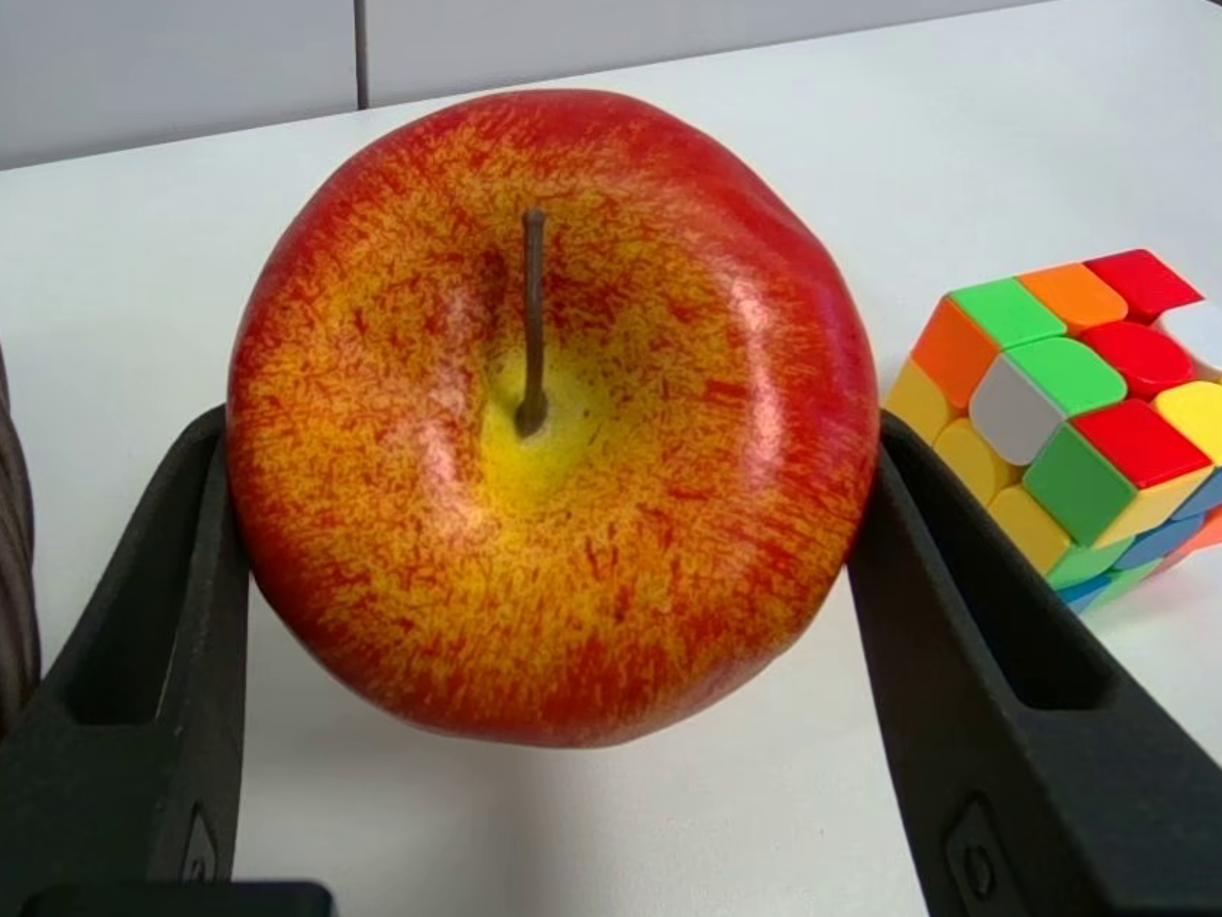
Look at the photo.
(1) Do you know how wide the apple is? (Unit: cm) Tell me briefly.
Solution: I'd say 6.8 cm.
